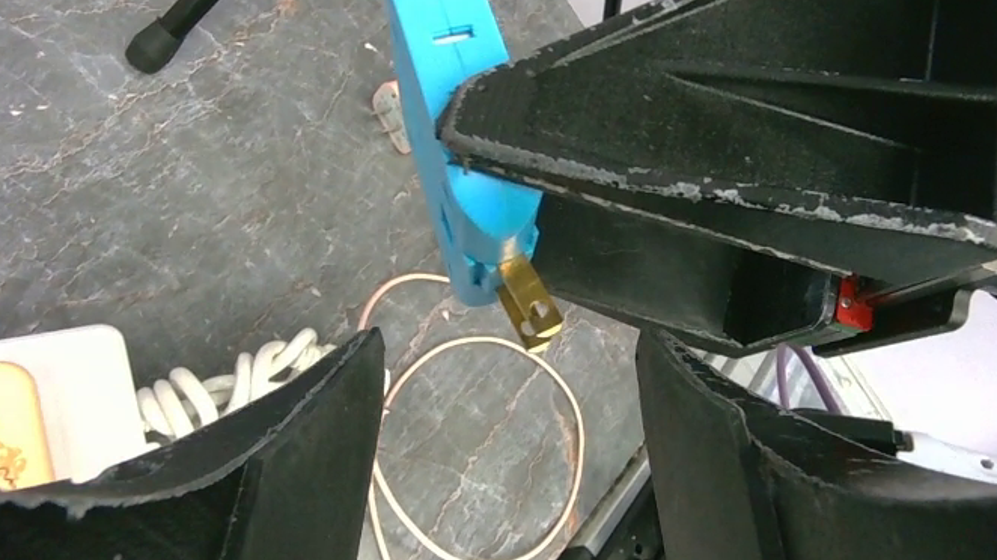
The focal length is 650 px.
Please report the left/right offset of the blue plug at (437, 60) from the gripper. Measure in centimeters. 1.2 cm left
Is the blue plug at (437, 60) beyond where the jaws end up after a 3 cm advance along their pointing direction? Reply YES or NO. NO
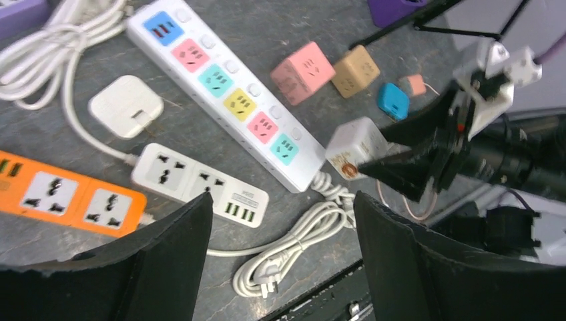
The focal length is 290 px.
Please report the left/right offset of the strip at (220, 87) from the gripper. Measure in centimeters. 8.2 cm left
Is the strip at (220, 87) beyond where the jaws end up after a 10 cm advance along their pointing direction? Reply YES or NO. YES
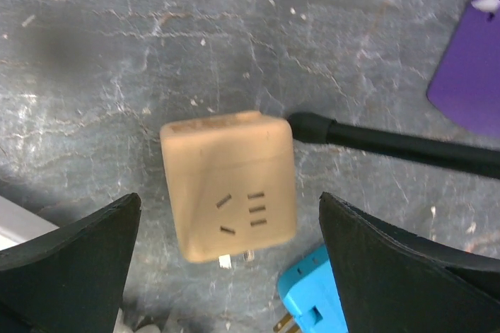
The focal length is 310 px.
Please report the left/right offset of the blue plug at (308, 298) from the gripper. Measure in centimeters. 5.3 cm right
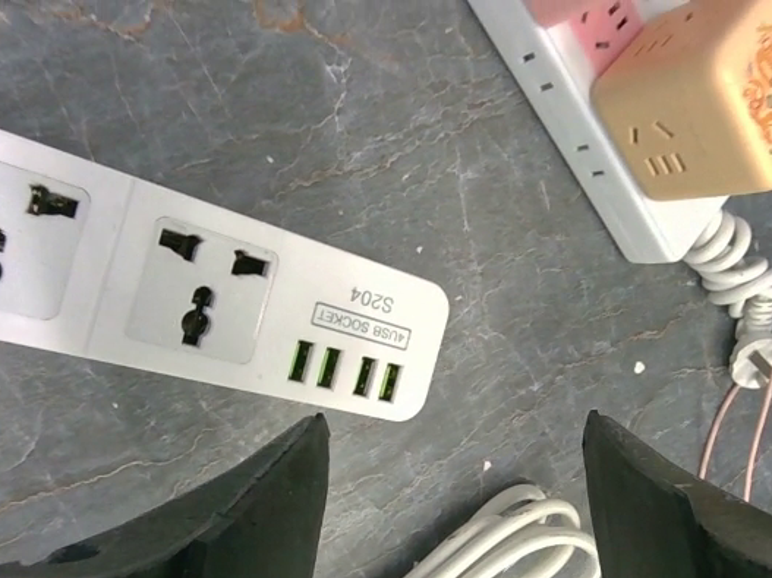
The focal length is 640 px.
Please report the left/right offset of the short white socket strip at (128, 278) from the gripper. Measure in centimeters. 8.6 cm left
